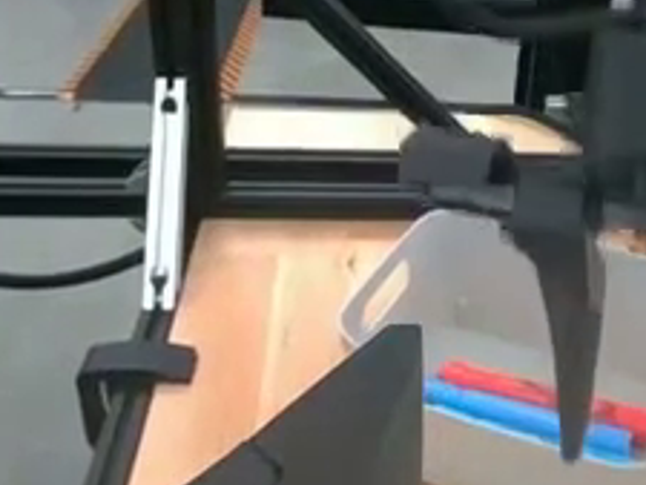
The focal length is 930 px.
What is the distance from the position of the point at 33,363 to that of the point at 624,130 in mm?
1783

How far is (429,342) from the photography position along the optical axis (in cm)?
56.0

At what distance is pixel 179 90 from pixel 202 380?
0.20 m

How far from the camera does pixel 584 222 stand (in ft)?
0.93

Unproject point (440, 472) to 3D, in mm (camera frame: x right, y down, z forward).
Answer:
(59, 112, 457)

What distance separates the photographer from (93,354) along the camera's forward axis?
0.55m

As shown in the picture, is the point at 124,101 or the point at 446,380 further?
the point at 124,101

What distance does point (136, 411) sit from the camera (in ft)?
1.72

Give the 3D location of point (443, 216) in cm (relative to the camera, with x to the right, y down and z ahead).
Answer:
(7.1, -1.5, 53.5)

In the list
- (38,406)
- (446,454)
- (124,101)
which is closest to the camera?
(446,454)

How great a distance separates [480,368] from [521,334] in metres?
0.05

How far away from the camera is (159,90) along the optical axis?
0.63 metres

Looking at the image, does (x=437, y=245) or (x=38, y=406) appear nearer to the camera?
(x=437, y=245)

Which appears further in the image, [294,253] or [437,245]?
[294,253]

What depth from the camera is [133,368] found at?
1.769 ft

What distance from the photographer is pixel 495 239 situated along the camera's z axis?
20.93 inches

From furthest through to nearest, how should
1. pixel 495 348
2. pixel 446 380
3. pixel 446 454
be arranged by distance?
pixel 495 348 → pixel 446 380 → pixel 446 454

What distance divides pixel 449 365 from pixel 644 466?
0.15m

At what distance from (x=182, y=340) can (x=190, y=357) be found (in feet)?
0.08

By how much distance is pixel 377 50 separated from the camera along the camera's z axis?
622 mm

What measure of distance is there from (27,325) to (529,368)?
1639mm

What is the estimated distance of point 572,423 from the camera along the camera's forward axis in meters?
0.30

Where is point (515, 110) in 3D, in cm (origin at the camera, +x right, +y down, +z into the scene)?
(18.1, -12.3, 84.9)
